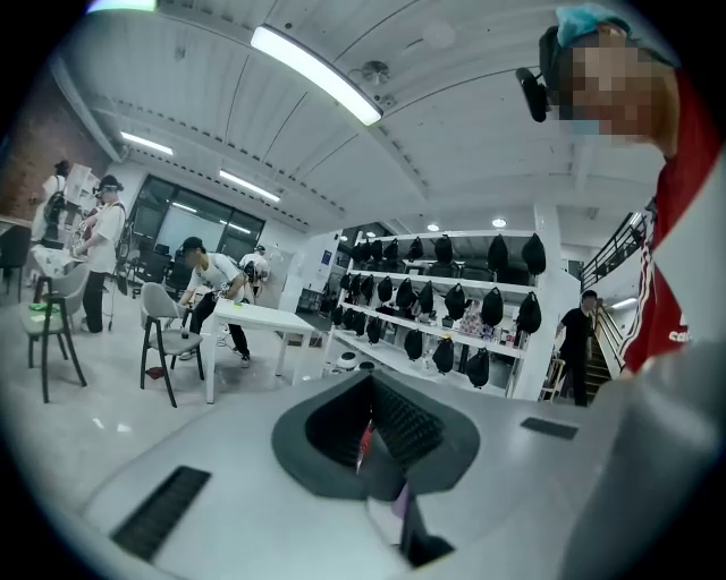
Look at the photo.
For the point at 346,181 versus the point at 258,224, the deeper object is the point at 258,224.
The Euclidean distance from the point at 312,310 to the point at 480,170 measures 16.4 feet.
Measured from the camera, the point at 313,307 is 16.5 feet away.
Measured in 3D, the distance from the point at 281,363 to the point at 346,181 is 9.2 feet.
